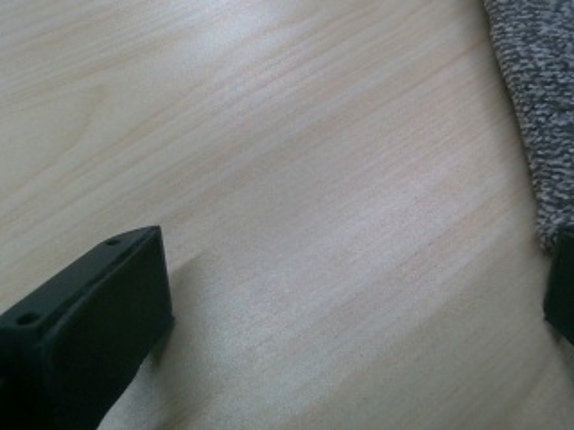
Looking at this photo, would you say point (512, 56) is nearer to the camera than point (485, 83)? yes
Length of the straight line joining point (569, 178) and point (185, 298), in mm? approx. 99 mm
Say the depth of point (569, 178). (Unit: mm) approx. 86 mm
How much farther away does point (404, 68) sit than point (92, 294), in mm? approx. 69 mm
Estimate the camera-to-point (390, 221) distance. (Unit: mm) approx. 110 mm
